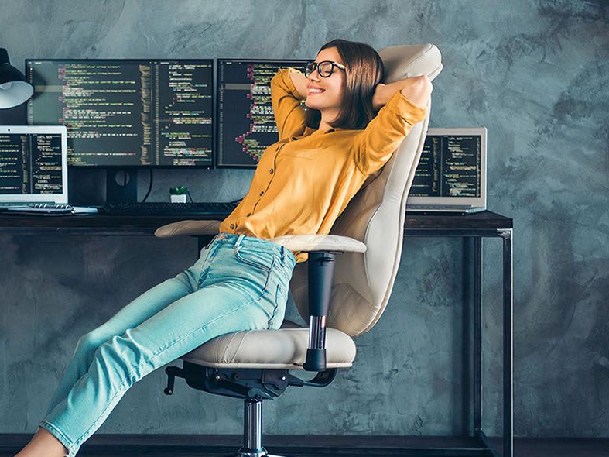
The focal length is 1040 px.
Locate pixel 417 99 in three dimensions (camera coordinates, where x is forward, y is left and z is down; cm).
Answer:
(274, -29, -34)

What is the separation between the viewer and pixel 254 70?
3.54 meters

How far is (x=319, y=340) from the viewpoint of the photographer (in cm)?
272

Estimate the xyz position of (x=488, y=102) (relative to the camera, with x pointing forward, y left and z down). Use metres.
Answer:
(3.81, -0.66, -0.45)

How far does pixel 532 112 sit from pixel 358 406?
1.23 metres

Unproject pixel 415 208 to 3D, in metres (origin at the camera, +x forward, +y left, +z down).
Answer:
(3.43, -0.36, -0.07)

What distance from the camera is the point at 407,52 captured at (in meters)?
2.95

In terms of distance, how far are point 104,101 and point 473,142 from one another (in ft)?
4.10

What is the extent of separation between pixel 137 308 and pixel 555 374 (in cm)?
174

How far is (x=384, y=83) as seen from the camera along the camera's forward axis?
9.70ft

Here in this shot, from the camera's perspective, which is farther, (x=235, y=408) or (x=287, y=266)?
(x=235, y=408)

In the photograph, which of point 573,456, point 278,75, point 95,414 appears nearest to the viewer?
point 95,414

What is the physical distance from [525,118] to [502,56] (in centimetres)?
24

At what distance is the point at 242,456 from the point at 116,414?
36.8 inches

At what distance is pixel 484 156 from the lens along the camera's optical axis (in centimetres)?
351

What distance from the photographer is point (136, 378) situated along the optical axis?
2651mm

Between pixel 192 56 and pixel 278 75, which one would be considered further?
pixel 192 56

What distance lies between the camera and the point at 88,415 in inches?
103

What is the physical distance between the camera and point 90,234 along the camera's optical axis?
3134 mm

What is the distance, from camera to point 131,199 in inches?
142

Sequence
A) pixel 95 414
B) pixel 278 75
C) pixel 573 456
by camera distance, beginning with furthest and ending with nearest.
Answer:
pixel 573 456 → pixel 278 75 → pixel 95 414

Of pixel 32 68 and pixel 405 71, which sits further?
pixel 32 68

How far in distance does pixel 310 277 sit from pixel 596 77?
1.65 meters
